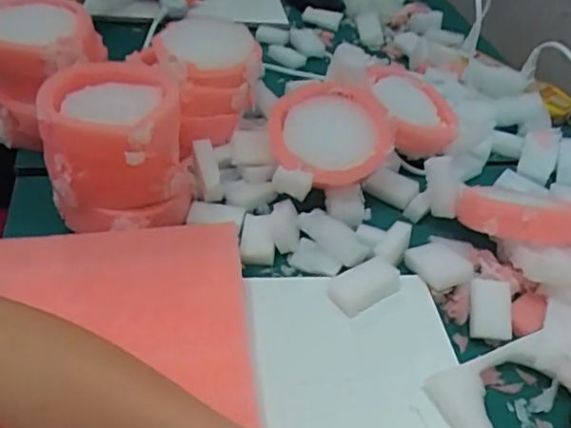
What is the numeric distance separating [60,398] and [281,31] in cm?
59.8

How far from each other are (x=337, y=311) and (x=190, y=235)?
0.123 m

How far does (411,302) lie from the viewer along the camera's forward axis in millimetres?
439

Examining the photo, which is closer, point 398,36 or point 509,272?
point 509,272

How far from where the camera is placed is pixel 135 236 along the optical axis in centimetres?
43.4

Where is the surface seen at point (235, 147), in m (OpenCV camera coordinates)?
(-0.045, -0.059, 0.532)

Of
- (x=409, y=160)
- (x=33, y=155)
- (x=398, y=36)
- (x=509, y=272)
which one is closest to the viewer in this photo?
(x=509, y=272)

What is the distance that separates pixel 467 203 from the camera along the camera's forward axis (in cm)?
49.8

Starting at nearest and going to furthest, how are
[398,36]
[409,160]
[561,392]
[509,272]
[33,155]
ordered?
1. [561,392]
2. [509,272]
3. [33,155]
4. [409,160]
5. [398,36]

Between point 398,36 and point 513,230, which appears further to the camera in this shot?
point 398,36

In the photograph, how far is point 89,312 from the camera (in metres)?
0.405

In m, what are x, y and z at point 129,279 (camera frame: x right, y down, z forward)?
(-0.108, 0.045, 0.411)

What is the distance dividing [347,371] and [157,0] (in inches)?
23.22

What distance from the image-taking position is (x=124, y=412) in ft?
0.947

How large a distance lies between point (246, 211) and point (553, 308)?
0.809ft

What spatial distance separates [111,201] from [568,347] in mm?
335

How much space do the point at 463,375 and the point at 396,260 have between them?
4.41 inches

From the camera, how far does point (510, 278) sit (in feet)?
1.459

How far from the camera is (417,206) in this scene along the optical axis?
0.528 metres

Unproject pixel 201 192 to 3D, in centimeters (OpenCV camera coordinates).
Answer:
(-7.1, -1.8, 50.2)

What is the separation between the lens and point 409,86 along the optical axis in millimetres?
588

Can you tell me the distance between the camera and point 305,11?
0.803 metres

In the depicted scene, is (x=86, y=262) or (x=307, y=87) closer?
(x=86, y=262)
